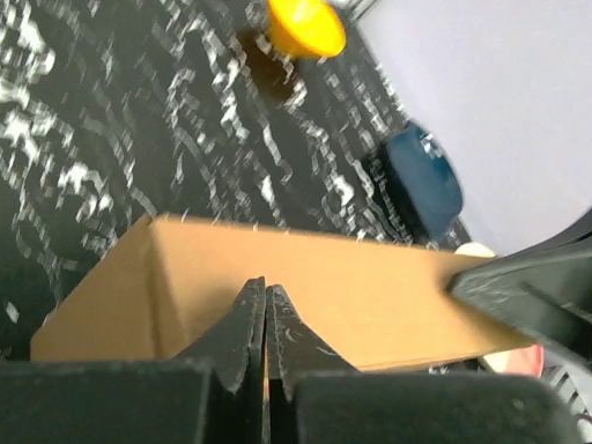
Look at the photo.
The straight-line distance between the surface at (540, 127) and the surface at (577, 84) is 2.8 in.
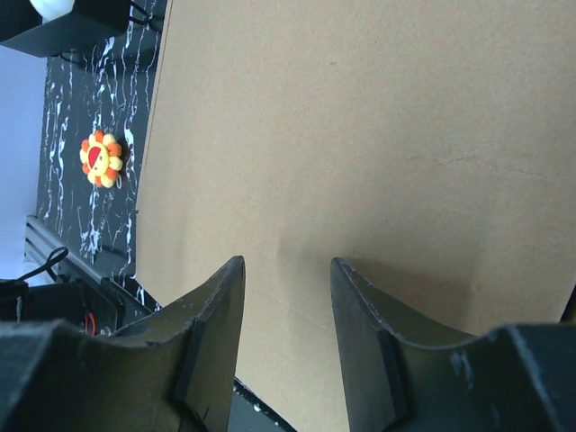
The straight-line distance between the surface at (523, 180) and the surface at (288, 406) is 5.7 in.
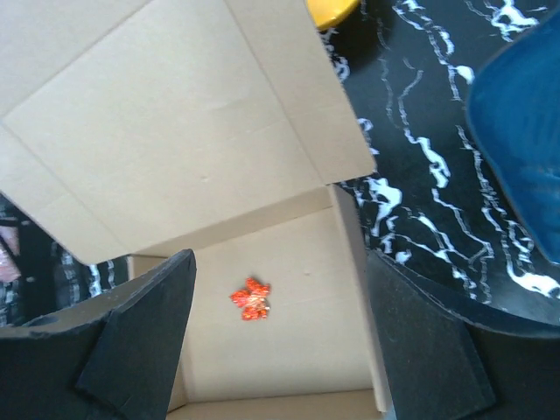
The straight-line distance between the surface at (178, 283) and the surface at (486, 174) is 10.9 in.
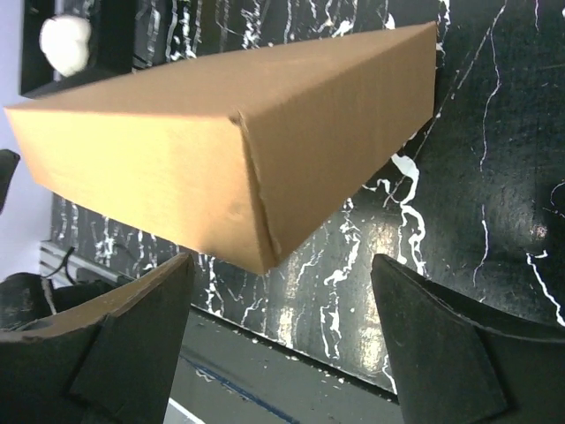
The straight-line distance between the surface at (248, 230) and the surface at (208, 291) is 11.8 in.
